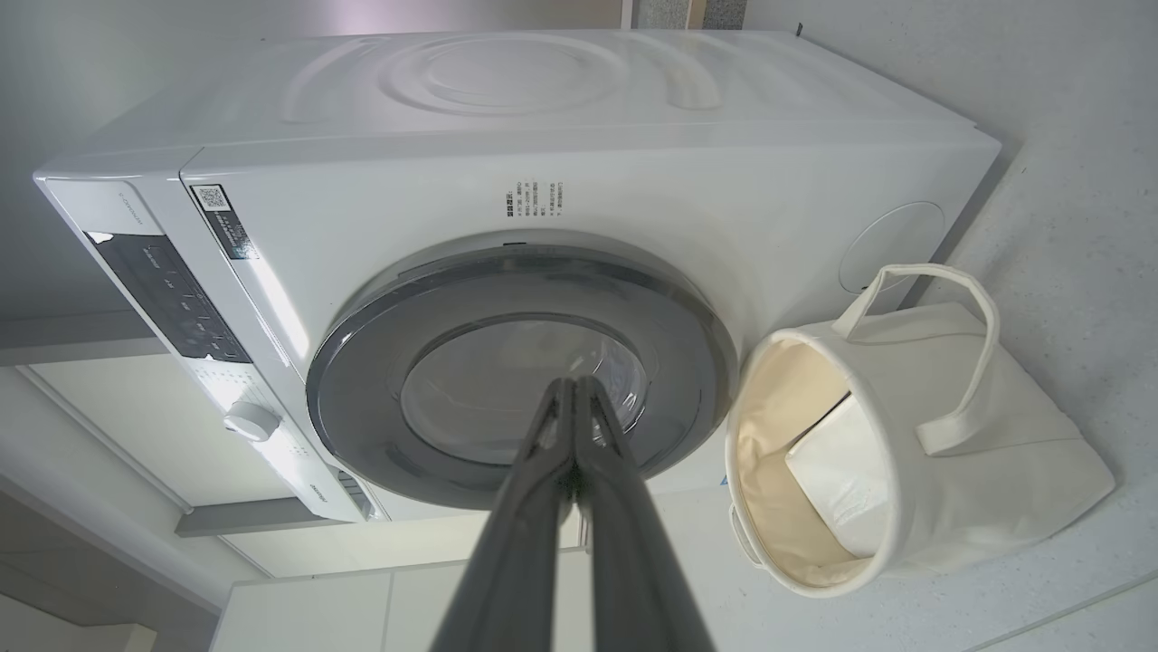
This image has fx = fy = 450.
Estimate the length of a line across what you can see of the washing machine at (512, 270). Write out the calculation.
Physical size ~ 78.9 cm
Opposite edges: (121, 290), (935, 250)
Apparent size = sqrt((935 - 121)**2 + (290 - 250)**2) = 815 px
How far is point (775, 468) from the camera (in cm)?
60.0
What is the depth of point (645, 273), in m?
0.378
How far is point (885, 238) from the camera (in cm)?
44.3
